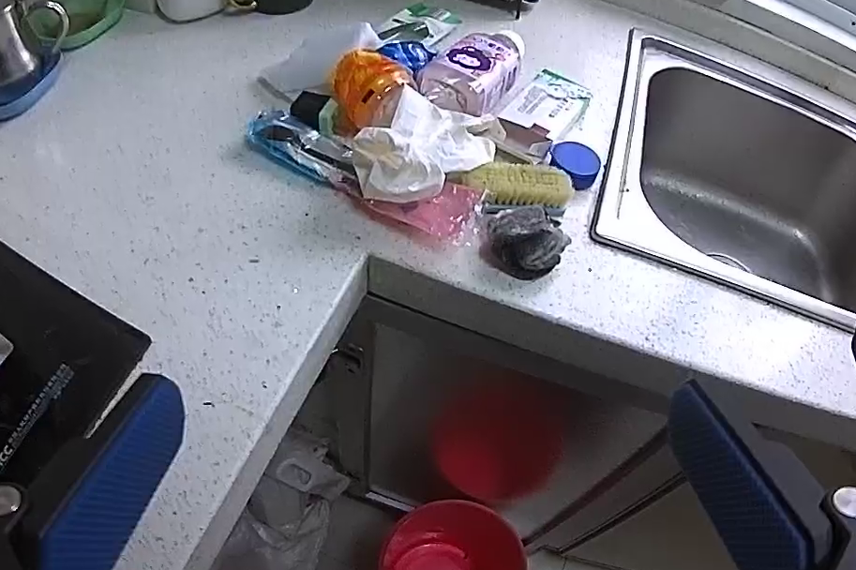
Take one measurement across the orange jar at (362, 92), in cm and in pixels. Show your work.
Actual size ≈ 6.2 cm
Endpoints: (346, 118), (385, 57)
Size in pixels = √((385 - 346)² + (118 - 57)²) = 72 px
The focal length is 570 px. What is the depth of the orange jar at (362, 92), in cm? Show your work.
Distance from the camera = focal length · actual size / size in pixels = 570 · 6.2 / 72 = 49.1 cm
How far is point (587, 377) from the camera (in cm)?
42.6
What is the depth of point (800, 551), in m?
0.058
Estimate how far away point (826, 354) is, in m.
0.373
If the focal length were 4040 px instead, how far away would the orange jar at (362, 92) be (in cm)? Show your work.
Distance from the camera = focal length · actual size / size in pixels = 4040 · 6.2 / 72 = 347.9 cm
